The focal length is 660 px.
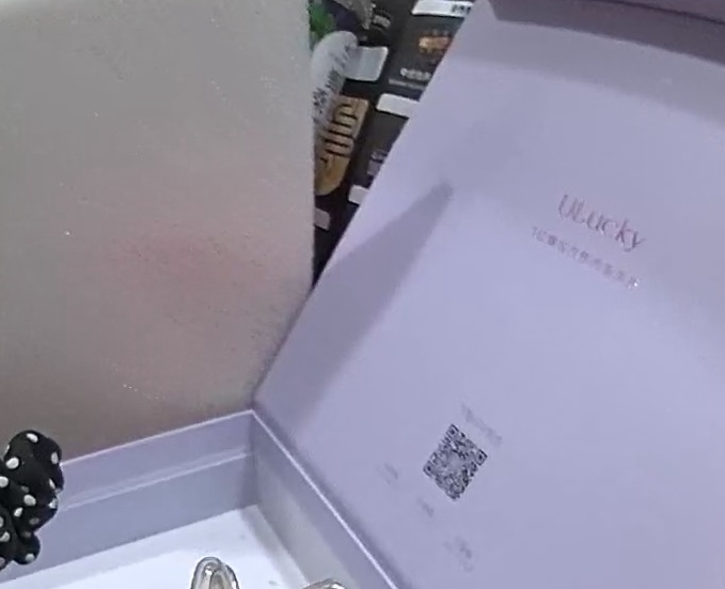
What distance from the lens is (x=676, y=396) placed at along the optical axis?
16.2 centimetres

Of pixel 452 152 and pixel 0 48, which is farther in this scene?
pixel 452 152

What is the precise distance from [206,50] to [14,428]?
0.194 meters

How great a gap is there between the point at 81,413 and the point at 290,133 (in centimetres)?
15.6

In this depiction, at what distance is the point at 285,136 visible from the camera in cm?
24.8

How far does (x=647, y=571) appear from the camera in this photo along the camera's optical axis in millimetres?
148

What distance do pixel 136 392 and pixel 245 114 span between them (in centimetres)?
13.2

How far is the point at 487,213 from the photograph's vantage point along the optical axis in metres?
0.233

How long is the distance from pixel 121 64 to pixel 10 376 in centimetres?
14.9

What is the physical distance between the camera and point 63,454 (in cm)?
28.4

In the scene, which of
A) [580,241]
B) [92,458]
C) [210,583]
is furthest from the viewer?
[92,458]

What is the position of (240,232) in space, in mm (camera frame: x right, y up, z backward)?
(-47, 25, -262)

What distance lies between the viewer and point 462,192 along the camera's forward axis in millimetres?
244

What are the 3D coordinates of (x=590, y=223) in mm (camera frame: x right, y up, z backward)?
(72, 26, -200)

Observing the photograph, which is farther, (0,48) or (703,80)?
(0,48)

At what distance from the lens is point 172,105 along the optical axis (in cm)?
23.3

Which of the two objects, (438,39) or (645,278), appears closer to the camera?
(645,278)

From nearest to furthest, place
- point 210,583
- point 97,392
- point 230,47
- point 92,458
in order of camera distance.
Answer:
point 210,583 < point 230,47 < point 92,458 < point 97,392

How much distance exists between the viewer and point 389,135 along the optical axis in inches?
12.37

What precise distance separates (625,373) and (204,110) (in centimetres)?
16.8

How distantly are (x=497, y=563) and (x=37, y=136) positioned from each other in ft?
0.721

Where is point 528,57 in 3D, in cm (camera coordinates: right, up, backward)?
(6.8, 9.6, -24.5)

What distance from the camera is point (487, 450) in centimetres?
19.7
